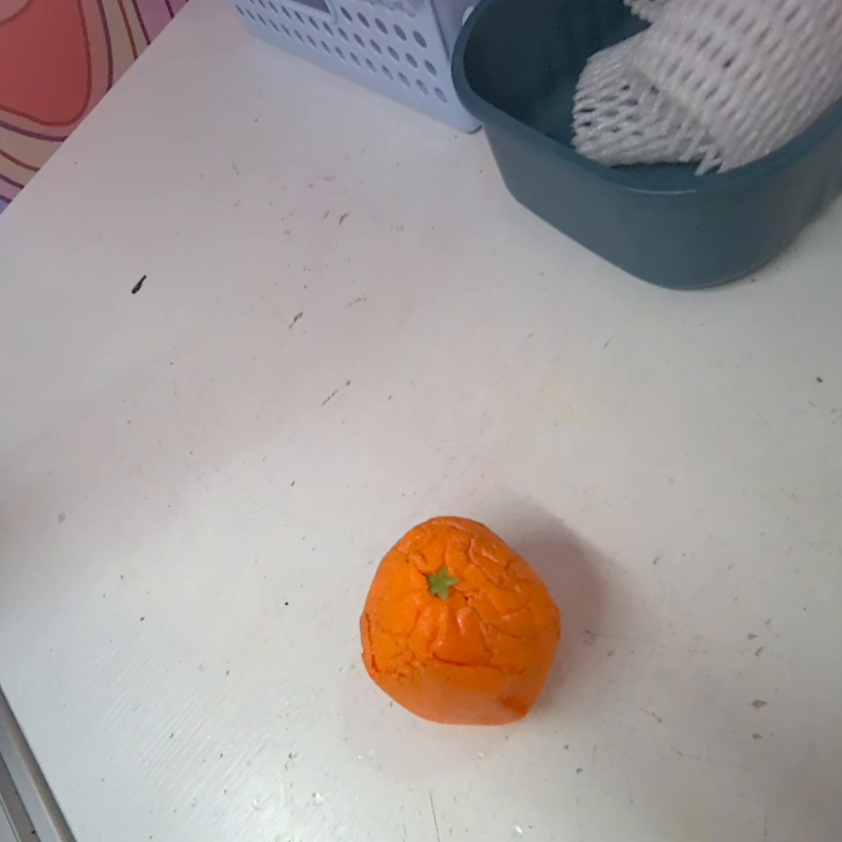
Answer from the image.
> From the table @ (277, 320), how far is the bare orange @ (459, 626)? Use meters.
0.226 meters
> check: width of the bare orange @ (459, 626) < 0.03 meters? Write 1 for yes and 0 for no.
0
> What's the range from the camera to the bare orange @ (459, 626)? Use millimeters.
206 millimeters
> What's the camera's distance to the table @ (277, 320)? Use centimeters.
37.4 centimeters
